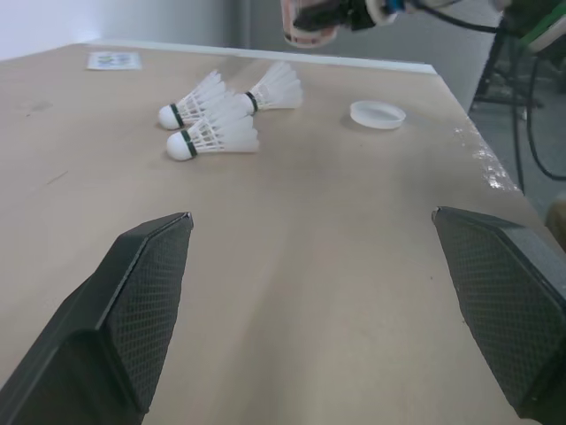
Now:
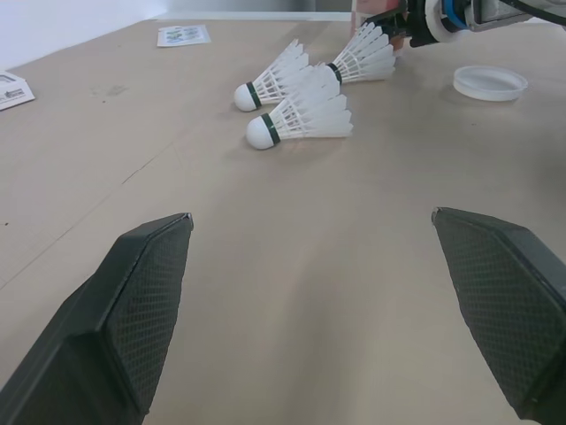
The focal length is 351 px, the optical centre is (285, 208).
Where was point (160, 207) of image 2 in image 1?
[81, 207]
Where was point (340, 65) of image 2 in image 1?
[256, 94]
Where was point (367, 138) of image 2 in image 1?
[274, 154]
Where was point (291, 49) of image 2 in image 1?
[211, 77]
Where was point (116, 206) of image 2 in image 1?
[37, 206]
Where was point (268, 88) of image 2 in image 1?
[190, 110]
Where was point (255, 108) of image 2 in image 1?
[178, 127]
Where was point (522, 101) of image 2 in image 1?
[401, 130]
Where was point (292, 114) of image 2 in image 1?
[207, 131]
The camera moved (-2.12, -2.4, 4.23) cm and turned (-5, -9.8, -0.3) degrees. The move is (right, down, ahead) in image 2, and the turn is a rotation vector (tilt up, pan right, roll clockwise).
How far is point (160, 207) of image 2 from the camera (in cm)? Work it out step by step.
Same point in image 1: (81, 207)
Lens distortion: small
Corrected for the turn = (81, 207) rotated by (5, 9.8, 0.3) degrees = (154, 177)
Parallax in y = 177 - 207 = -30 px
Pixels from centre = 177 - 208 = -31 px
Depth = (focal length · move down - pixels from centre · move ahead) / parallax = (351 · (-2.4) - (-31) · 4.23) / (-30) = (-842.4 - (-131.13)) / (-30) = -711.27 / (-30) = 23.7 cm
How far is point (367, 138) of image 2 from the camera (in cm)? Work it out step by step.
Same point in image 1: (274, 154)
Lens distortion: small
Corrected for the turn = (274, 154) rotated by (5, 9.8, 0.3) degrees = (335, 121)
Parallax in x = 335 - 367 = -32 px
Pixels from centre = 335 - 285 = 50 px
Depth = (focal length · move right - pixels from centre · move ahead) / parallax = (351 · (-2.12) - 50 · 4.23) / (-32) = (-744.12 - 211.5) / (-32) = -955.62 / (-32) = 29.9 cm
